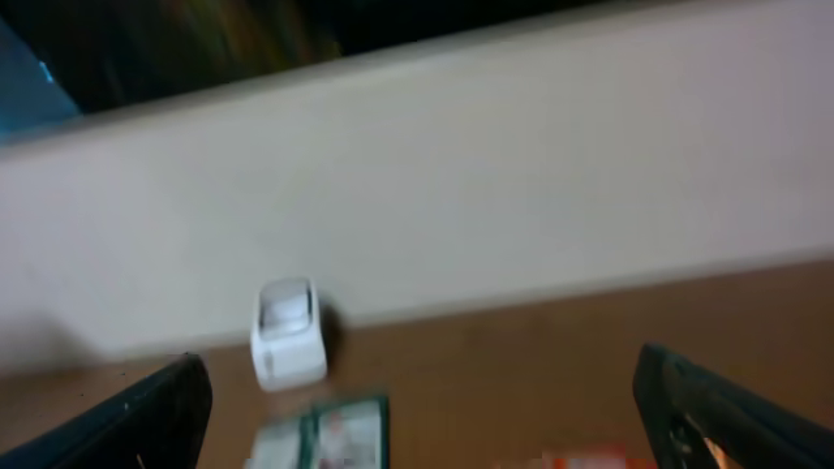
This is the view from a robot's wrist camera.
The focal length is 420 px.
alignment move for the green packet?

7.8 cm to the left and 27.8 cm down

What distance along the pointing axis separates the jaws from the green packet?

approximately 21.5 cm

